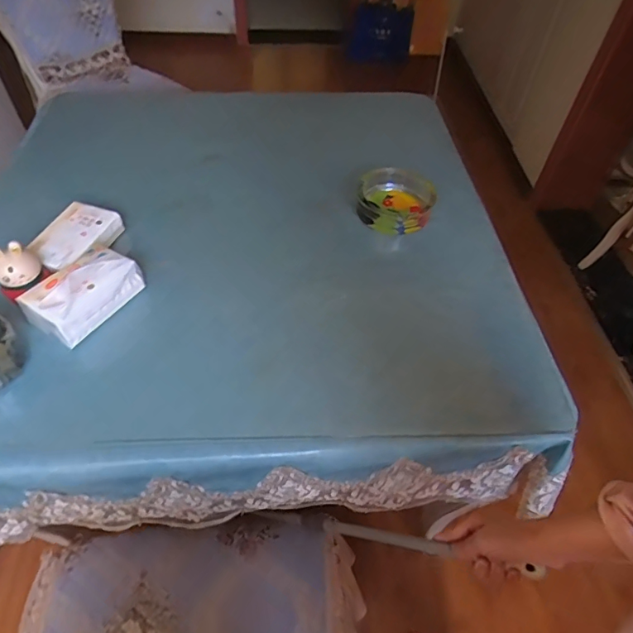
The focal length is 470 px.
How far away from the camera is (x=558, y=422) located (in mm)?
701

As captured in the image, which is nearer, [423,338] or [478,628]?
[423,338]

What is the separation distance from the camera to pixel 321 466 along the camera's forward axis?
664 mm

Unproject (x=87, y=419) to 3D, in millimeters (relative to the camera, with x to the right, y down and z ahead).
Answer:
(-383, 173, 788)

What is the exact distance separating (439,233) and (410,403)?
1.272ft

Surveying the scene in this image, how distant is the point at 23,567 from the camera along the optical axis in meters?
1.24

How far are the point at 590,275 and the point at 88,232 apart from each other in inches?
88.41

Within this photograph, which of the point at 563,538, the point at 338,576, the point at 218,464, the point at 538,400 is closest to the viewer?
the point at 563,538

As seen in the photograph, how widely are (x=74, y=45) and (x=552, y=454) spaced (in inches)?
85.31

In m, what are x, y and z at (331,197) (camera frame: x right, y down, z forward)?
(0.030, -0.241, 0.953)

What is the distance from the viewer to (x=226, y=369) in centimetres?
80.9

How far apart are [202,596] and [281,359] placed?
423 millimetres

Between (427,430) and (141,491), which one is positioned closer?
(141,491)

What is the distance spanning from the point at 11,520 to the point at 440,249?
86.9 centimetres

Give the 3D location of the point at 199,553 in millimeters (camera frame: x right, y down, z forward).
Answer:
(-212, 428, 850)

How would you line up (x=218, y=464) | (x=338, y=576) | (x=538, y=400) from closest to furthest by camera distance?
(x=218, y=464)
(x=538, y=400)
(x=338, y=576)

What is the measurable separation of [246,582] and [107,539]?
28.2 centimetres

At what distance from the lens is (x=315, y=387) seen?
0.77m

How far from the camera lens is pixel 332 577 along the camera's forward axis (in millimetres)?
844

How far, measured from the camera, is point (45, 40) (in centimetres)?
177.7

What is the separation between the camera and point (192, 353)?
0.82m

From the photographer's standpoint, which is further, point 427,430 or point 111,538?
point 111,538

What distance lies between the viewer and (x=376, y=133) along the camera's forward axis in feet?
4.22
